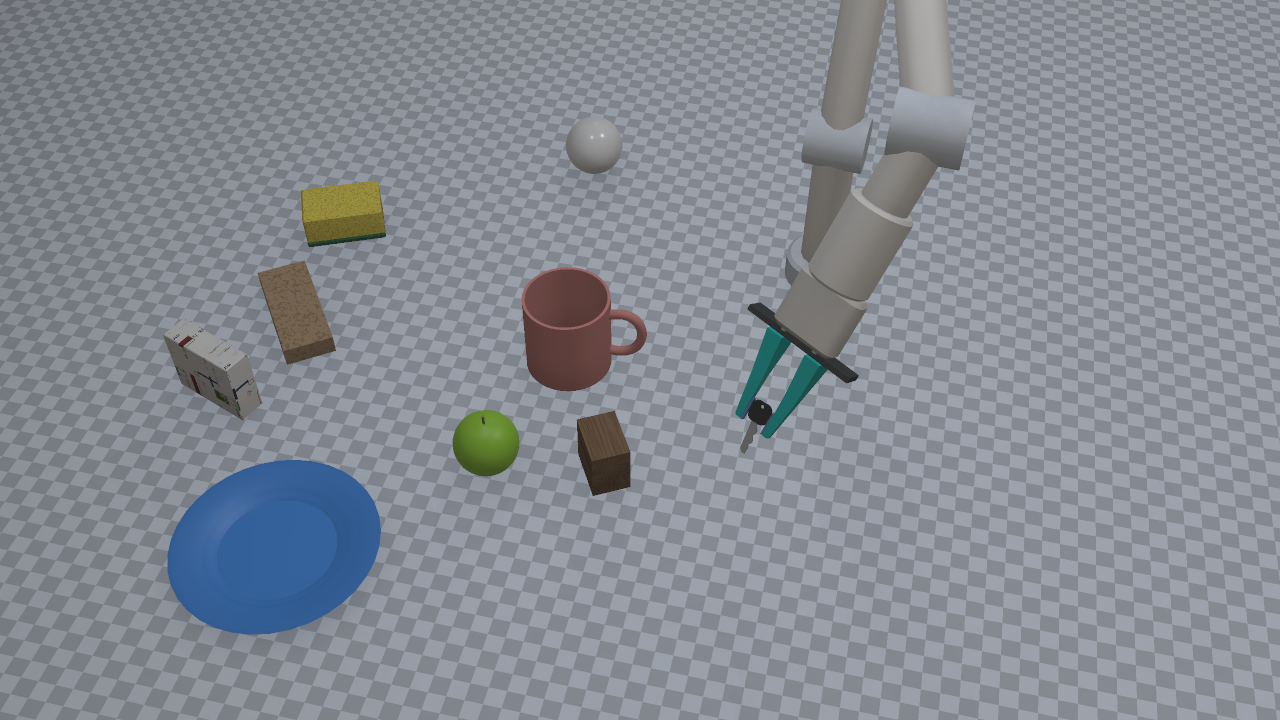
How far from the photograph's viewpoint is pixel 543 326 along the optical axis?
49.23 inches

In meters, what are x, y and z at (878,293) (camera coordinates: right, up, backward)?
(0.260, 0.072, -1.411)

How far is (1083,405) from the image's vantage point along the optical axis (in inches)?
51.35

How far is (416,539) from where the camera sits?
119.0 centimetres

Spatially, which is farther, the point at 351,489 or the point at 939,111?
the point at 351,489

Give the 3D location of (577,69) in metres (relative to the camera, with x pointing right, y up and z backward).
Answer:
(-0.081, 0.379, -1.690)

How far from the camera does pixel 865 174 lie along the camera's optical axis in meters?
1.548

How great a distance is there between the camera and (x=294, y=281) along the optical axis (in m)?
1.387

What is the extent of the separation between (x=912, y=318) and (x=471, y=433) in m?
0.496

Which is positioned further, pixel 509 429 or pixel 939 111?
pixel 509 429

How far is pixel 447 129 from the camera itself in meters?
1.602

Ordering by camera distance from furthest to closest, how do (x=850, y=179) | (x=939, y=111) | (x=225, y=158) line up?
(x=225, y=158) > (x=850, y=179) > (x=939, y=111)

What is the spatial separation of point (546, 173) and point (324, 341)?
1.193ft

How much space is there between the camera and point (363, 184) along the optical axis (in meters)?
1.468

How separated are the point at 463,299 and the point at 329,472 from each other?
10.50 inches

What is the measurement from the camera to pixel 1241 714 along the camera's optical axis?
1076 millimetres

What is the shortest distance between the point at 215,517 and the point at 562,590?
329 millimetres

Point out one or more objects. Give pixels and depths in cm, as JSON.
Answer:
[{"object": "box", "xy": [213, 368], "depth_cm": 124.3}, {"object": "key", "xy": [756, 419], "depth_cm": 113.2}]
